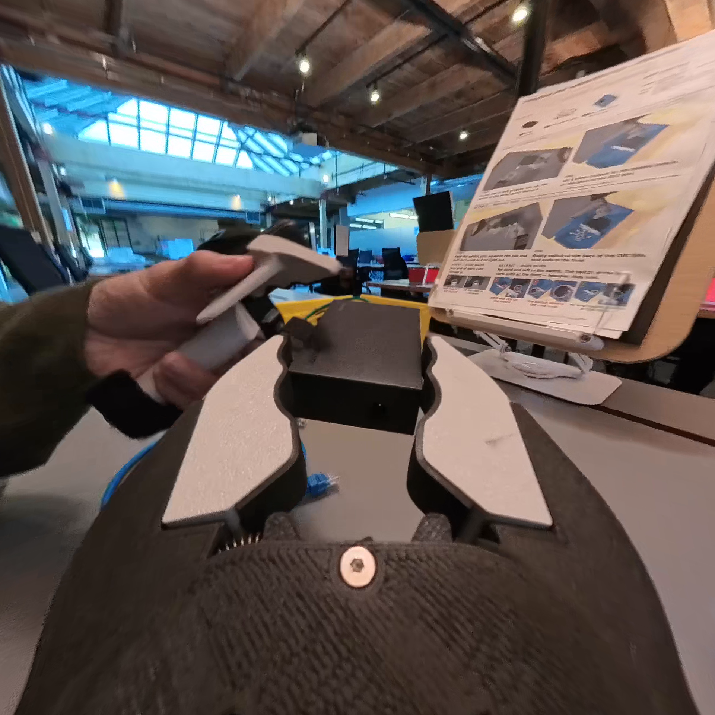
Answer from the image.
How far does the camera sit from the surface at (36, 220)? 12.8 ft
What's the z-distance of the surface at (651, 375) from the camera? 5.6 ft
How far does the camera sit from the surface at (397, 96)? 16.2 ft
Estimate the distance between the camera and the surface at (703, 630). 0.5 ft
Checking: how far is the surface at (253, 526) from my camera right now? 0.2 ft
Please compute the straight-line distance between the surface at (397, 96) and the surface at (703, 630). 21.5 ft
